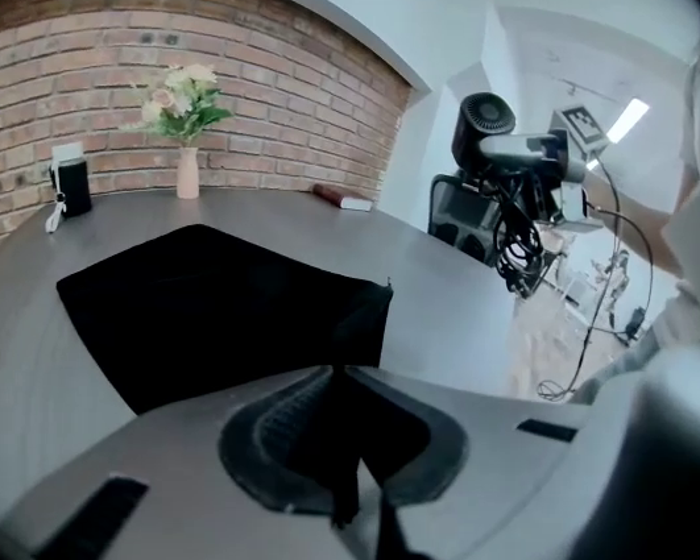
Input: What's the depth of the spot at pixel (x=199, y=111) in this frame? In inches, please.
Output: Approximately 10.9 in.
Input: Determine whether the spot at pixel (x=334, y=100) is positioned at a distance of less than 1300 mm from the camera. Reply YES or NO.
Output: YES.
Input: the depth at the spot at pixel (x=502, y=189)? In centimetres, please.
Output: Approximately 20.5 cm.
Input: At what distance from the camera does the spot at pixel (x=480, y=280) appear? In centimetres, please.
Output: Approximately 48.4 cm.
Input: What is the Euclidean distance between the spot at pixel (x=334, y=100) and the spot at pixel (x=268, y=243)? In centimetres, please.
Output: Approximately 71.6 cm.
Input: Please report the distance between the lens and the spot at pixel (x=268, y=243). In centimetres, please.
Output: Approximately 32.3 cm.
